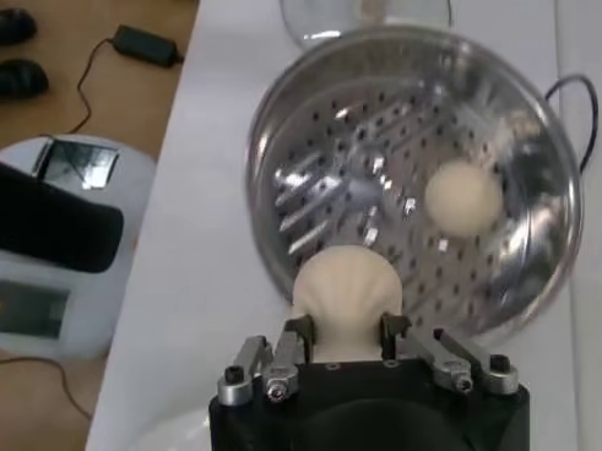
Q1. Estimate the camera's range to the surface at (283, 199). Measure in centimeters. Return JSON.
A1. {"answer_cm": 38.6}

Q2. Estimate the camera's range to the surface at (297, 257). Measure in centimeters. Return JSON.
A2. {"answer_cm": 37.3}

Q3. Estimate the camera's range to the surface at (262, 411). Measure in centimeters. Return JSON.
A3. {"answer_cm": 13.8}

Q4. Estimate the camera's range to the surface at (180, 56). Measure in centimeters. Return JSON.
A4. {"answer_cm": 149.9}

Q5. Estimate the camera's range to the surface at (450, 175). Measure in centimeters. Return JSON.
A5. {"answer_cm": 37.2}

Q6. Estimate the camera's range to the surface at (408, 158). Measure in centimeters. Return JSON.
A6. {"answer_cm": 39.8}

